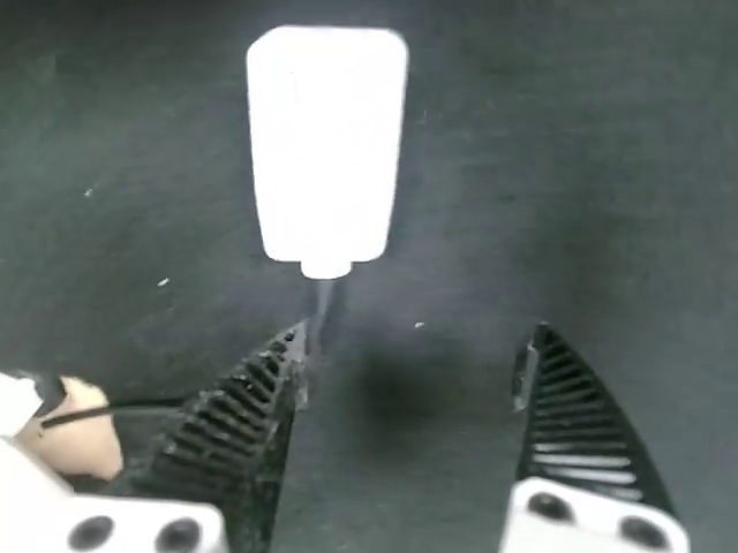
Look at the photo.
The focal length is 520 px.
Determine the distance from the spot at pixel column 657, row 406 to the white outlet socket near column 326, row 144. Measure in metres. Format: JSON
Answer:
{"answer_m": 0.134}
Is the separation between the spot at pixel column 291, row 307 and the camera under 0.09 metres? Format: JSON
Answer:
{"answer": false}
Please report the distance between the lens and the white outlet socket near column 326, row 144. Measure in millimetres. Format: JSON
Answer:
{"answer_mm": 114}
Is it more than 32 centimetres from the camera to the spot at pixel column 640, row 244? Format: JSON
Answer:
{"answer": false}
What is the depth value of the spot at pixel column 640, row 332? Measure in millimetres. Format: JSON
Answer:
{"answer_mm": 154}
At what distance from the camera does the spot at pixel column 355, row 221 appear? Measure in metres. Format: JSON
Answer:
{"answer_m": 0.125}
